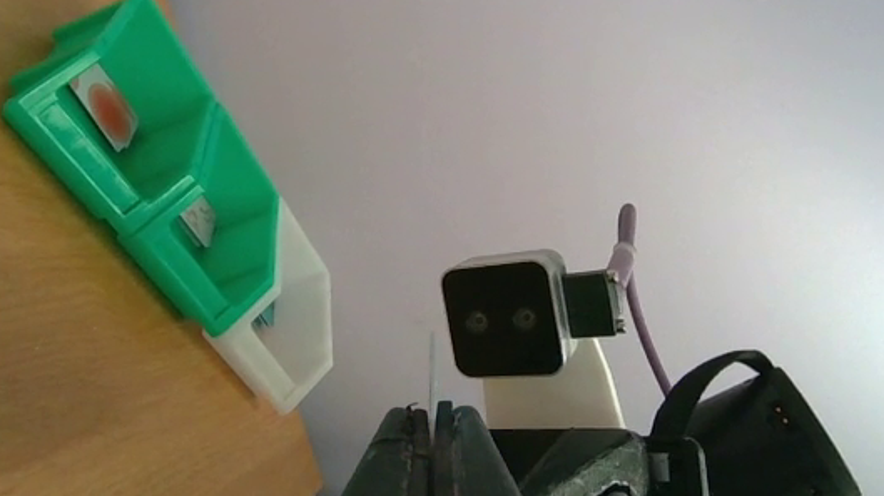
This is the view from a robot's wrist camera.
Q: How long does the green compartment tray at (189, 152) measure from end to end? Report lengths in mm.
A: 271 mm
